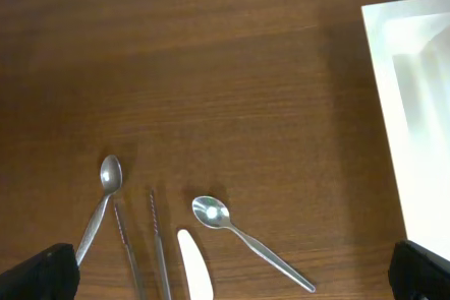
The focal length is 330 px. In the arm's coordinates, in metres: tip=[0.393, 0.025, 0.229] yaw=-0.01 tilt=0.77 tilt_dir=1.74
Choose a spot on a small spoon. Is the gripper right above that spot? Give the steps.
Small spoon: at (259, 248)
Where the gripper would land: (277, 249)
Gap right in the image ≈ -0.018 m
Gap up in the image ≈ 0.001 m
Image right, in the arm's axes = (cos(yaw), sin(yaw)) = (cos(-0.01), sin(-0.01)) = (1.000, -0.010)
Image up, in the arm's axes = (-sin(yaw), cos(yaw)) = (0.010, 1.000)
Move = gap right * image right + gap up * image up = -0.018 * (1.000, -0.010) + 0.001 * (0.010, 1.000) = (-0.018, 0.001) m
Goal = tip + move = (0.393, 0.025) + (-0.018, 0.001) = (0.375, 0.026) m
Length of the move = sqrt((-0.018)^2 + 0.001^2) = 0.018 m
Lined up (within 0.02 m)? 0.018 < 0.02, so yes
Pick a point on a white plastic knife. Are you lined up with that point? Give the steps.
White plastic knife: at (197, 285)
Where the gripper would land: (277, 249)
Gap right in the image ≈ -0.079 m
Gap up in the image ≈ -0.034 m
Image right, in the arm's axes = (cos(yaw), sin(yaw)) = (cos(-0.01), sin(-0.01)) = (1.000, -0.010)
Image up, in the arm's axes = (-sin(yaw), cos(yaw)) = (0.010, 1.000)
Move = gap right * image right + gap up * image up = -0.079 * (1.000, -0.010) + (-0.034) * (0.010, 1.000) = (-0.079, -0.033) m
Goal = tip + move = (0.393, 0.025) + (-0.079, -0.033) = (0.314, -0.008) m
Length of the move = sqrt((-0.079)^2 + (-0.033)^2) = 0.086 m
Lined up (within 0.02 m)? 0.086 >= 0.02, so no
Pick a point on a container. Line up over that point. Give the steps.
Container: at (439, 112)
Where the gripper would land: (277, 249)
Gap right in the image ≈ 0.164 m
Gap up in the image ≈ 0.133 m
Image right, in the arm's axes = (cos(yaw), sin(yaw)) = (cos(-0.01), sin(-0.01)) = (1.000, -0.010)
Image up, in the arm's axes = (-sin(yaw), cos(yaw)) = (0.010, 1.000)
Move = gap right * image right + gap up * image up = 0.164 * (1.000, -0.010) + 0.133 * (0.010, 1.000) = (0.165, 0.131) m
Goal = tip + move = (0.393, 0.025) + (0.165, 0.131) = (0.558, 0.156) m
Length of the move = sqrt(0.165^2 + 0.131^2) = 0.211 m
Lined up to begin with (within 0.02 m)? 0.211 >= 0.02, so no
